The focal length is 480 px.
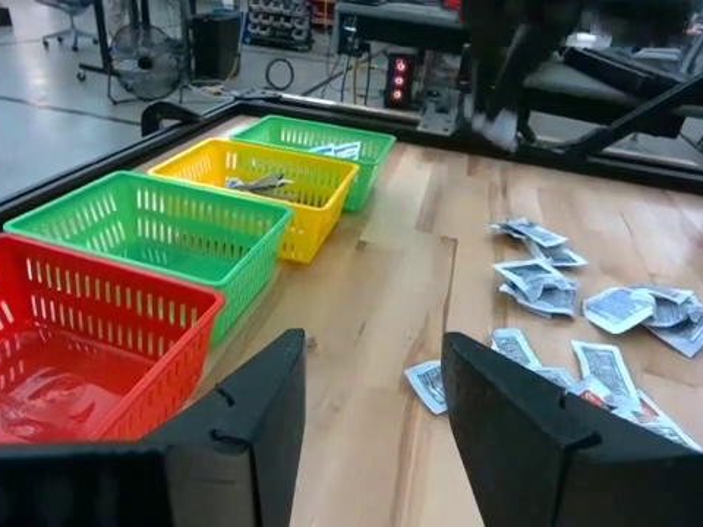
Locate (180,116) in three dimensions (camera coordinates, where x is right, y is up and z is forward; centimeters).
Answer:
(-23.9, 20.6, 65.4)

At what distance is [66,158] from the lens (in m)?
2.701

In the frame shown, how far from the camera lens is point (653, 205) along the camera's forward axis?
2.013 feet

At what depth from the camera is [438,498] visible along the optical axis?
228 mm

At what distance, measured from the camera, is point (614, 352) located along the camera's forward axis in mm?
339

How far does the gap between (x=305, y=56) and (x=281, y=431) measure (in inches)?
225.00

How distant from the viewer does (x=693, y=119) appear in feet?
3.071

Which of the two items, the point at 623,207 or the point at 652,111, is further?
the point at 652,111

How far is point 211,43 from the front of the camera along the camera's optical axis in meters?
4.145

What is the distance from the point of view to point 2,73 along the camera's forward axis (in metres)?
4.087

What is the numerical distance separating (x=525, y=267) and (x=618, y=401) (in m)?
0.141

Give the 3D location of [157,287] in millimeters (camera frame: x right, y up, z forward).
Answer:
(-107, -13, 258)

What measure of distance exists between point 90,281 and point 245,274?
0.090 meters

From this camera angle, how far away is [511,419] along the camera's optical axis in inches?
2.92

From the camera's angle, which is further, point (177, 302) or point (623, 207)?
point (623, 207)

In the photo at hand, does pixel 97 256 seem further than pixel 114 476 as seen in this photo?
Yes

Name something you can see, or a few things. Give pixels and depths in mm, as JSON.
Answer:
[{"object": "red basket", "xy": [24, 330], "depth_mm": 286}]

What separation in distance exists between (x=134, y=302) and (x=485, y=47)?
27.0 centimetres
